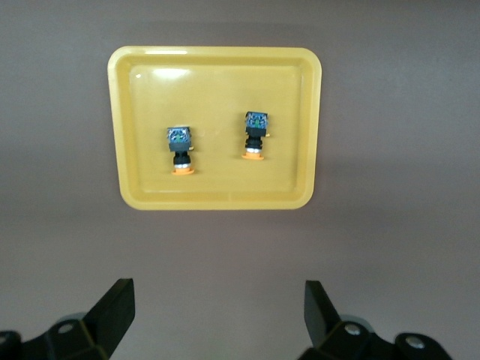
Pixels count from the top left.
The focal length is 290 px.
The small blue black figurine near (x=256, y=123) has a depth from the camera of 47.4 cm.
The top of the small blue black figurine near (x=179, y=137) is 3.1 cm above the table.
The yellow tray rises 2.8 cm from the table.
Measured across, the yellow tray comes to 33.7 cm.
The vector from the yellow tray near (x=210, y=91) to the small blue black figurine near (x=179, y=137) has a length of 9.4 cm.
